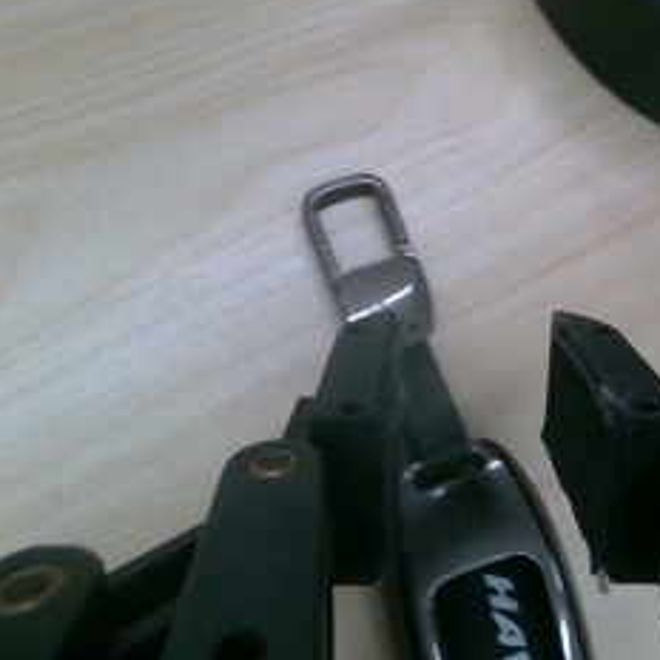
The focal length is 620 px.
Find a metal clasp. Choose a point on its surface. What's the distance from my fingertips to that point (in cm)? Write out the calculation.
Where the fingertips would meet: at (468, 365), depth ≈ 11.4 cm
Metal clasp: at (362, 231), depth ≈ 14.6 cm
Ahead = object depth - fingertip depth = 14.6 - 11.4 = 3.2 cm
Right of the fingertips ≈ -2.2 cm
Down from the fingertips ≈ -2.9 cm
Distance = √(ahead² + right² + down²) = √(3.2² + (-2.2)² + (-2.9)²) = 4.8 cm
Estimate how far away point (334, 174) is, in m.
0.15
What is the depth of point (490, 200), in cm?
15.4
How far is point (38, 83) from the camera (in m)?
0.14
